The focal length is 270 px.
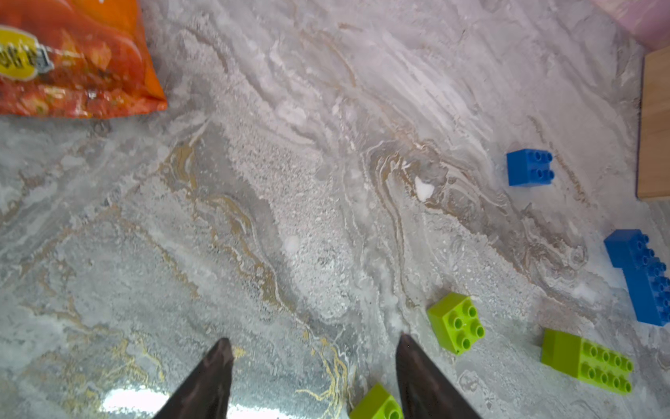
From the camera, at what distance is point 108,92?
0.14 meters

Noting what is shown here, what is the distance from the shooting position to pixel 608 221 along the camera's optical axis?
33.9 cm

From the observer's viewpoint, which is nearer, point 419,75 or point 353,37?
point 353,37

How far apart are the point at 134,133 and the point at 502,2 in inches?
15.16

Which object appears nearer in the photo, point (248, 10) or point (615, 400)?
point (248, 10)

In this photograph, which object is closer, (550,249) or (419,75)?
(419,75)

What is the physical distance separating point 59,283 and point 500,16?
0.44 meters

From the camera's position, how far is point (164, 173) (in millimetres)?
166

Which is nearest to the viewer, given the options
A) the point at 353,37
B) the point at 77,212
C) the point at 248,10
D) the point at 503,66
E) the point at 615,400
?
the point at 77,212

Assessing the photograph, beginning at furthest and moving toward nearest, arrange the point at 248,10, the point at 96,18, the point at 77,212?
the point at 248,10 → the point at 77,212 → the point at 96,18

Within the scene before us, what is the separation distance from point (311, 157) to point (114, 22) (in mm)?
138

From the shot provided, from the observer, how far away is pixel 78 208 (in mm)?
148

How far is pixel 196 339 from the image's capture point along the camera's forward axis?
16.8 cm

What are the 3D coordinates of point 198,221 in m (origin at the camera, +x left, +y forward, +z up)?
(0.092, 0.172, -0.008)

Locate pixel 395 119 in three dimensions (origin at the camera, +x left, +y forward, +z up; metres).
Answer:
(-0.053, 0.237, 0.075)

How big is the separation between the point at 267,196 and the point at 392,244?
0.358 ft

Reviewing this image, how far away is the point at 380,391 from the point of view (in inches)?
8.06

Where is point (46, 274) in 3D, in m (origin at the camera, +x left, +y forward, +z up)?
(0.164, 0.141, -0.034)

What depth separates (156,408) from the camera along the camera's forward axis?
0.16 metres

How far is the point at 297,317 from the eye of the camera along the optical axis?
0.19m

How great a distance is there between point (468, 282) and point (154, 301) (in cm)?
25.1

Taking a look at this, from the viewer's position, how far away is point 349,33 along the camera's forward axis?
22.6cm

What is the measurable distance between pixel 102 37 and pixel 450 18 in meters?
0.29
